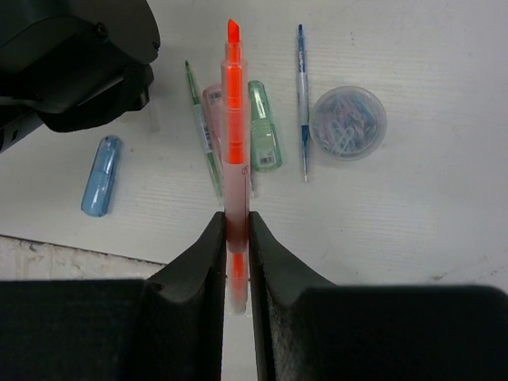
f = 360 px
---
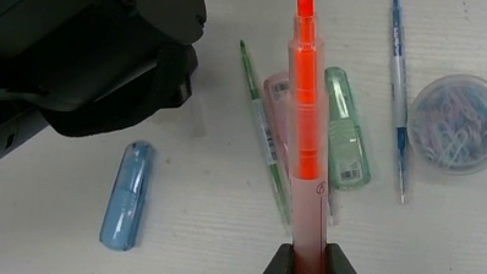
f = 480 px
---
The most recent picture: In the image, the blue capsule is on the left.
